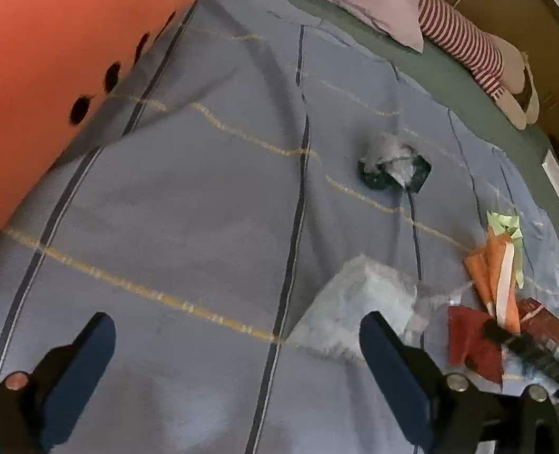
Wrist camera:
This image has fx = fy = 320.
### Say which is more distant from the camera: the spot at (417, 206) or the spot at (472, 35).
The spot at (472, 35)

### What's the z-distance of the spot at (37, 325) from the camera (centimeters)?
14.4 cm

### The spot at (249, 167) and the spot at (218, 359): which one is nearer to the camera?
The spot at (218, 359)

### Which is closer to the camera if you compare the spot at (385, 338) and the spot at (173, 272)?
The spot at (385, 338)

